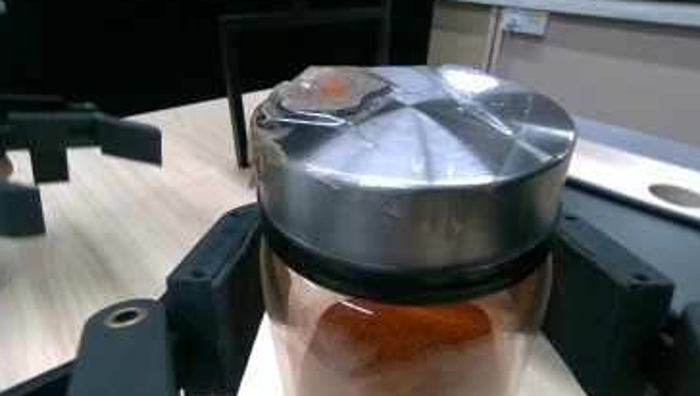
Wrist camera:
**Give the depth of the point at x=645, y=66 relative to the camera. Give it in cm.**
about 142.5 cm

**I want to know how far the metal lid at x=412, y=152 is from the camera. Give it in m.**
about 0.068 m

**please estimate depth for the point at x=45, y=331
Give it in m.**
about 0.276 m

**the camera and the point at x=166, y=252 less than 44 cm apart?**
yes

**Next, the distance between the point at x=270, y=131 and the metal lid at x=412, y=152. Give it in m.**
about 0.025 m

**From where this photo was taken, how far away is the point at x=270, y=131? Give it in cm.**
about 7.3 cm

